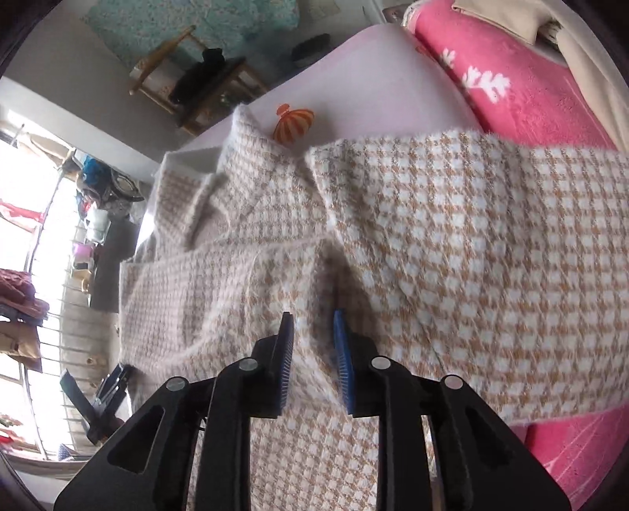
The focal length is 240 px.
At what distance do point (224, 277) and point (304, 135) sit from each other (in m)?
0.178

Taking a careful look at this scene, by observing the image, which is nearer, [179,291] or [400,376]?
[400,376]

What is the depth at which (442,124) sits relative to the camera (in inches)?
5.94

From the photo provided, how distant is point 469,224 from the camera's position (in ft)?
0.382

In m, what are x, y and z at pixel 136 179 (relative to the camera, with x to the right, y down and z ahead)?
(-1.195, -0.549, 1.264)

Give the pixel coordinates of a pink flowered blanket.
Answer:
(523, 82)

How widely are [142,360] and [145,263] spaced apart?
0.153m

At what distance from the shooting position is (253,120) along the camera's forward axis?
0.221 meters

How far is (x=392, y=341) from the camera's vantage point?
12.5 cm

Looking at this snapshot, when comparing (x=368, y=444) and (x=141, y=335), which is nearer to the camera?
(x=368, y=444)

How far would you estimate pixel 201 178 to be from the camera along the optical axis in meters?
0.278

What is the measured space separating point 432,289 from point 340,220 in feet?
0.238

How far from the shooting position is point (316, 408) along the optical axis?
143 mm

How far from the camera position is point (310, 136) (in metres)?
0.243

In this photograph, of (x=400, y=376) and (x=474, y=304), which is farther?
(x=474, y=304)

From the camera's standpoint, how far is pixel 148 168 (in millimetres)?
1192

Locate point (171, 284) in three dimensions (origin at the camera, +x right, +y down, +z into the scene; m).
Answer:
(-0.177, 0.031, 0.268)

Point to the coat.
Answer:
(451,255)

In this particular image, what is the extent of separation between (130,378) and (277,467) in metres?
0.309
